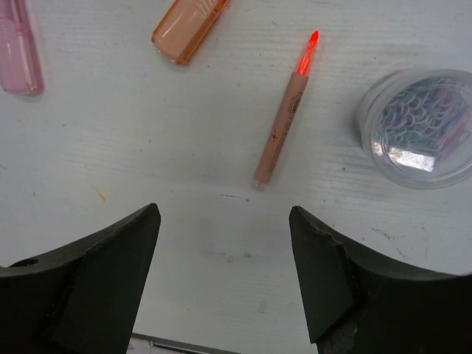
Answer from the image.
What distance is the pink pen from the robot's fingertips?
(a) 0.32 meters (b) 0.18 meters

(b) 0.18 meters

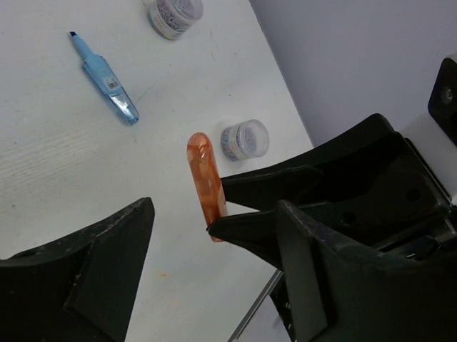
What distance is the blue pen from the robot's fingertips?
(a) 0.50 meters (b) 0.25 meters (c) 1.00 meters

(b) 0.25 meters

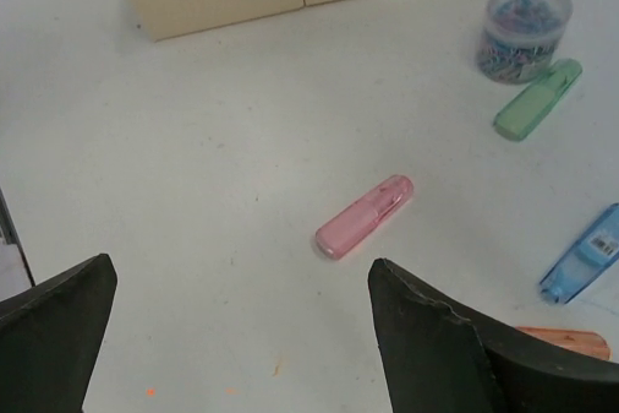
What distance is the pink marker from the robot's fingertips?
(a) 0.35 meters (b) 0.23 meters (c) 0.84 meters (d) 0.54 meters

(b) 0.23 meters

